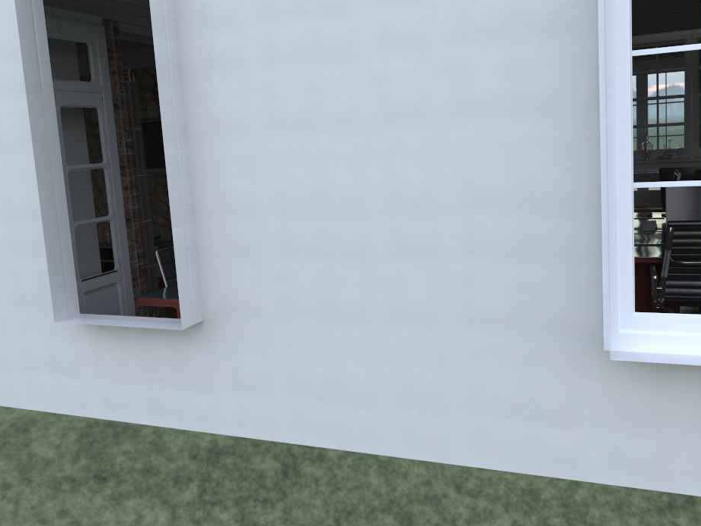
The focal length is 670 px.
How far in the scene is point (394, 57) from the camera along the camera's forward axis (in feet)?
10.5

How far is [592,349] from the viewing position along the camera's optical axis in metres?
3.13

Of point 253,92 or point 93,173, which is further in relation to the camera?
point 93,173

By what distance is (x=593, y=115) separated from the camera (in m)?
2.93

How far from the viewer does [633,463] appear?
3.16 meters

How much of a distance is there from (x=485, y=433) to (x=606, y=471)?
58 centimetres

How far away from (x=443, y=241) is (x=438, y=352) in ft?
1.88

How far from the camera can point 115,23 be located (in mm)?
5475

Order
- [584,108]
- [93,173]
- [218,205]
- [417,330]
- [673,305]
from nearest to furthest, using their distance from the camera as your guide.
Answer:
[584,108]
[417,330]
[218,205]
[673,305]
[93,173]

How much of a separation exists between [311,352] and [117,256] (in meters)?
2.60

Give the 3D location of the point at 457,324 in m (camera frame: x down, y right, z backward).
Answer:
(0.31, 0.53, -3.36)

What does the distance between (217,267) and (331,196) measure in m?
0.84

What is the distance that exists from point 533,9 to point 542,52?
0.20 m

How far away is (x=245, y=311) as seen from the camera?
151 inches

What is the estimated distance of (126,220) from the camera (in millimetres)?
5667

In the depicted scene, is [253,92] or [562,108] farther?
[253,92]

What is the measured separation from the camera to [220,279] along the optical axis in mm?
3855

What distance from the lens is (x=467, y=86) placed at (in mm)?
3109

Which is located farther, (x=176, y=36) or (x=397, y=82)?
(x=176, y=36)

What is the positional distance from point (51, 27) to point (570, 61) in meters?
3.82

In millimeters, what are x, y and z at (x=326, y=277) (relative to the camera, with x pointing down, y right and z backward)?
(78, -129, -3591)

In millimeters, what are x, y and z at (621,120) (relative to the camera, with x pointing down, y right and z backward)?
(-594, 1135, -2775)

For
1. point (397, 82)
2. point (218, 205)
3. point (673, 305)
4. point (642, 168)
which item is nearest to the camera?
point (397, 82)
